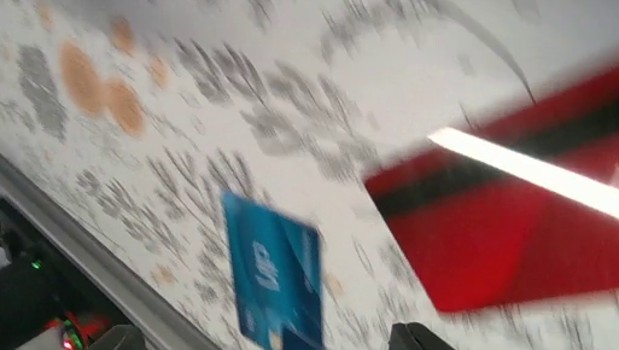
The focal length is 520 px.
Please tell me whether the spot at pixel <44, 51> or the spot at pixel <430, 62> is farther from the camera. -> The spot at pixel <44, 51>
Estimate depth: the spot at pixel <155, 333>. -> 13.1 inches
Could you check which is nearer to the camera, the red card at <570, 206> or the spot at pixel <369, 193>? -> The red card at <570, 206>
